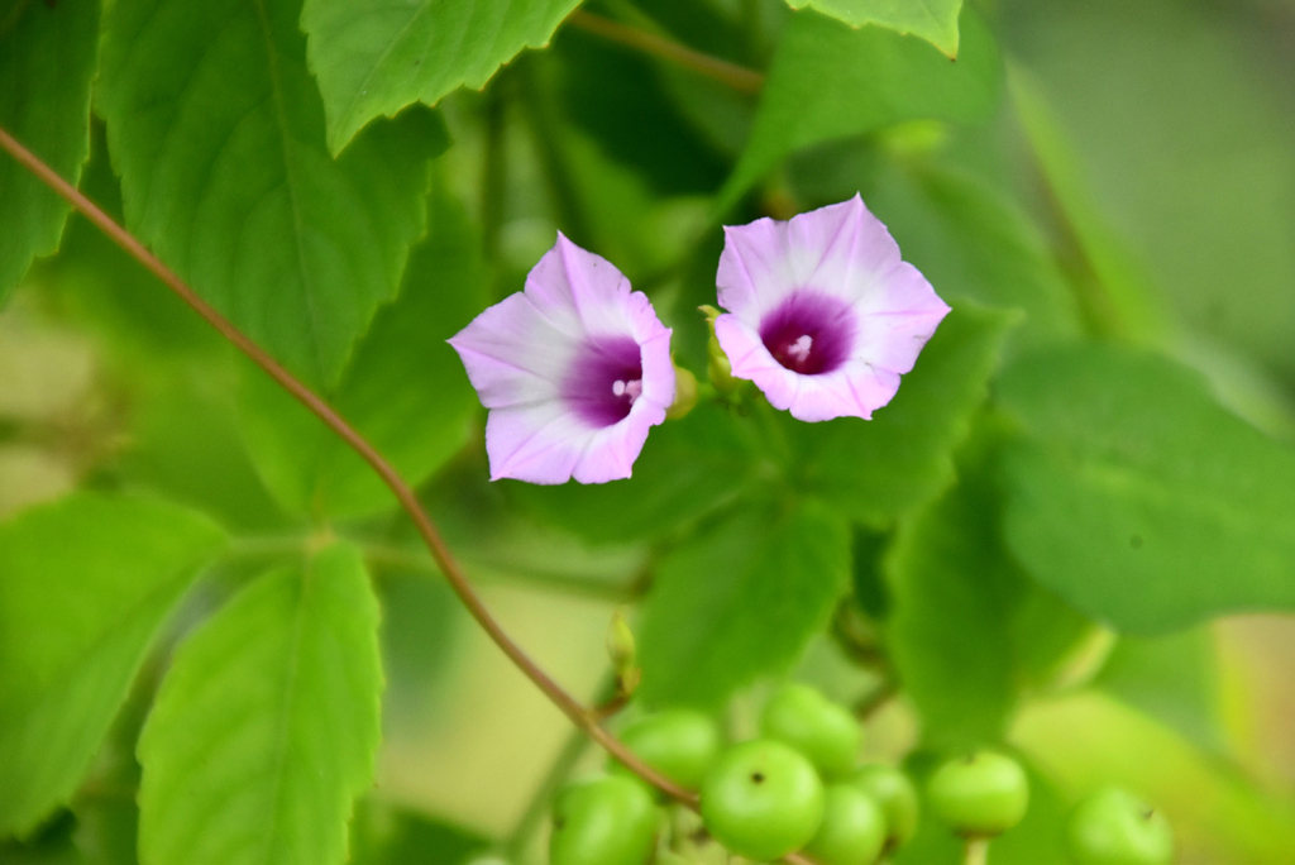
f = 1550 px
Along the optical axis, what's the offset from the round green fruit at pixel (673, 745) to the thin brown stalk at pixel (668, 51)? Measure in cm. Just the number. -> 2.4
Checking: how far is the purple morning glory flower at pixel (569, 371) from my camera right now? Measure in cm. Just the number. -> 11.8
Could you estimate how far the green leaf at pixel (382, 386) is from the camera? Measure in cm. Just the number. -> 14.5
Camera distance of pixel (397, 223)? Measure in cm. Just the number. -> 12.6
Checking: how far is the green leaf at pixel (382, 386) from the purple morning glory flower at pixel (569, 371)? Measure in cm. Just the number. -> 3.3
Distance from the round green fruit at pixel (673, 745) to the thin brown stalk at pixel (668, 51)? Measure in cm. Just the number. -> 6.8
